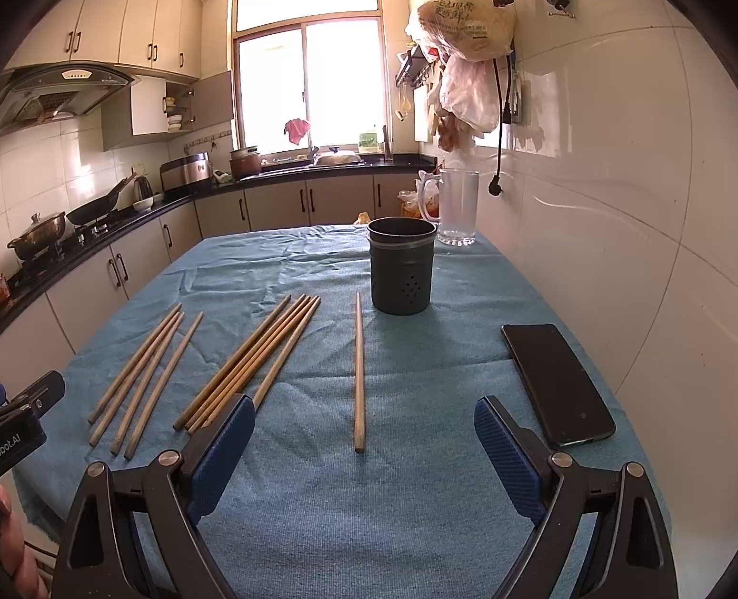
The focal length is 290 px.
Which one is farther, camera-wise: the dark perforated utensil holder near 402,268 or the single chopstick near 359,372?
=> the dark perforated utensil holder
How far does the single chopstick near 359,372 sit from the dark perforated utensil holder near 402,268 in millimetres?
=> around 126 millimeters
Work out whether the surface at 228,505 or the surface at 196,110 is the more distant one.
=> the surface at 196,110
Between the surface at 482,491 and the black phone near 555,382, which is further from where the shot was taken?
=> the black phone near 555,382
